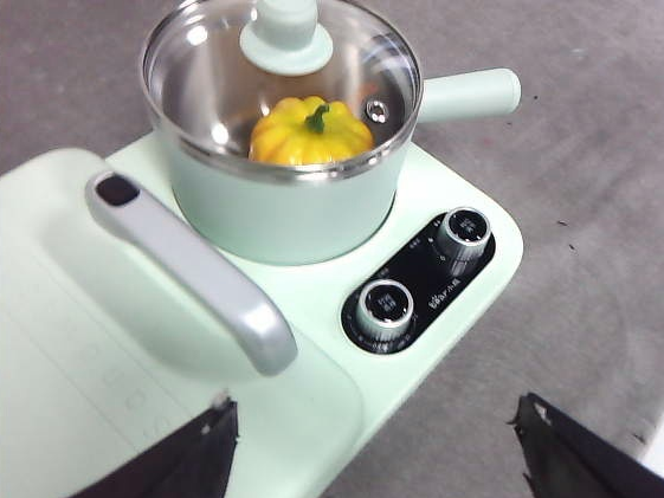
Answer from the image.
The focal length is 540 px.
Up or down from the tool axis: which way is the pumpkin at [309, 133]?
Up.
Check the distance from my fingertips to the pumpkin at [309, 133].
24.2 centimeters.
